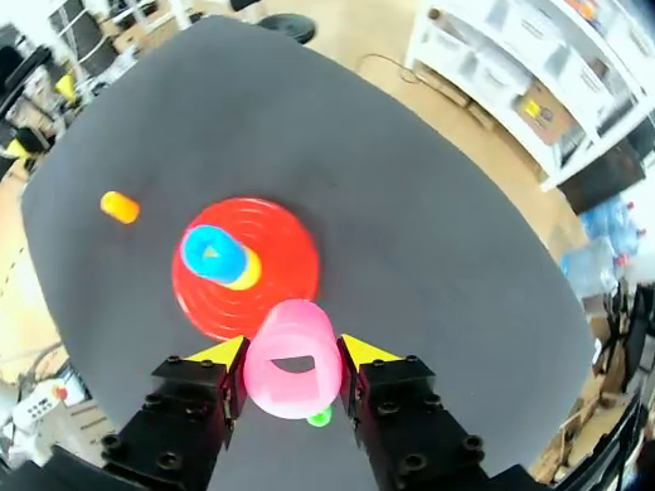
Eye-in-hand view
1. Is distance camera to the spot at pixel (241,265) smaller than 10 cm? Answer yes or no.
No
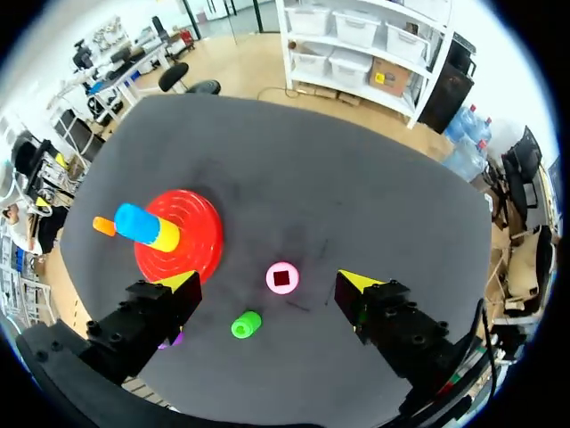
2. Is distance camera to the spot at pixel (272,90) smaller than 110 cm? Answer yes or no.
No
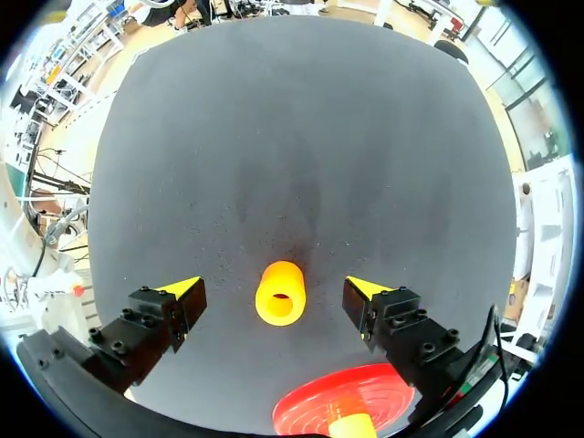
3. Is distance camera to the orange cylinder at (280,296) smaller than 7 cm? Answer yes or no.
No
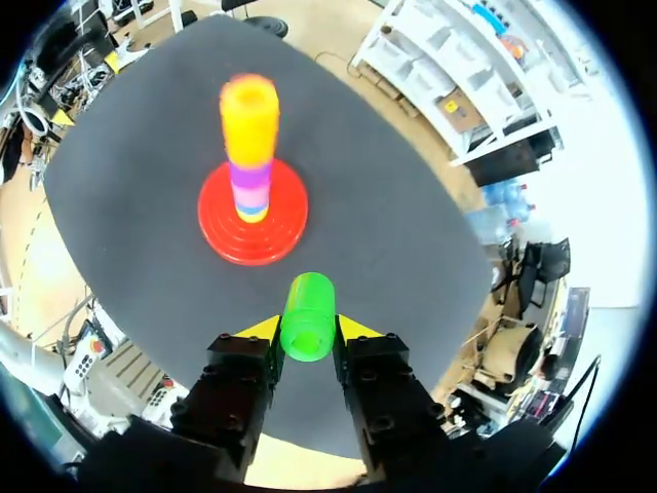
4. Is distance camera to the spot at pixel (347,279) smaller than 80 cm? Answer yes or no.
Yes
